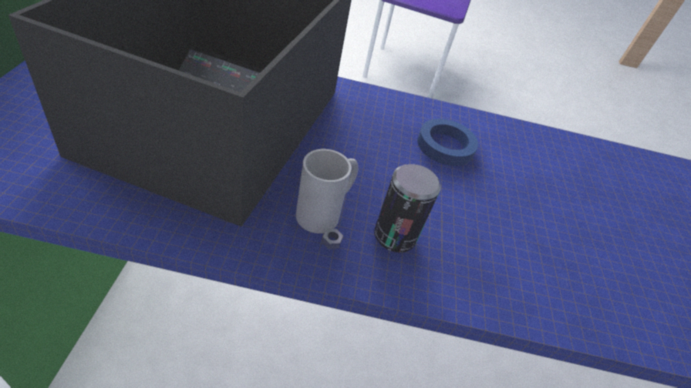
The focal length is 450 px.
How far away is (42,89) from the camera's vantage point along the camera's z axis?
23.14 inches

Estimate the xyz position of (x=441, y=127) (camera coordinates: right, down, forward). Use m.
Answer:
(0.187, -0.130, 0.874)

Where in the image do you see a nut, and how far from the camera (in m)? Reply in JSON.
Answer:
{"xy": [332, 235], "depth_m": 0.653}

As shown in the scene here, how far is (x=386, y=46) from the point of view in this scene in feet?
9.209

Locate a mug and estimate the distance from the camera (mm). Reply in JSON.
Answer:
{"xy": [324, 193], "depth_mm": 599}

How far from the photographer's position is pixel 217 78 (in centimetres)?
77.8

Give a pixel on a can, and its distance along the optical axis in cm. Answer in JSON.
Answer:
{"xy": [406, 207], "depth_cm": 58.7}

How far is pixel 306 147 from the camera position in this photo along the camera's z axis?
0.788 metres

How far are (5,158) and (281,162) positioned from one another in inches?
15.67

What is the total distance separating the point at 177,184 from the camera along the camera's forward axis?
625mm

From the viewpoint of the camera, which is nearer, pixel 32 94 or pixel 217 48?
pixel 32 94

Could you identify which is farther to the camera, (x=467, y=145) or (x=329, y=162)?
(x=467, y=145)

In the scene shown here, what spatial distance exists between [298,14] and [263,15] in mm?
73

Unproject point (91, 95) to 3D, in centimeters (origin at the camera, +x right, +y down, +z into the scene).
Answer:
(-31.9, -12.4, 56.5)

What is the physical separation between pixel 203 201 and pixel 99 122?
168mm

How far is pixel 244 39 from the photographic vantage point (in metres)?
0.902

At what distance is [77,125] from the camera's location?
0.613 meters

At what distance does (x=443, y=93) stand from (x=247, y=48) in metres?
1.801

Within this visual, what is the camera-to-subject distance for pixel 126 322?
4.304ft

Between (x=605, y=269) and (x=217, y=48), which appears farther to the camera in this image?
(x=217, y=48)
